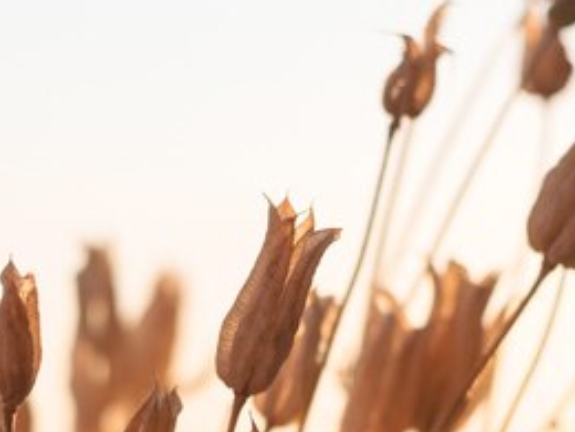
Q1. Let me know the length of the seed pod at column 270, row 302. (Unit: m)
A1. 0.021 metres

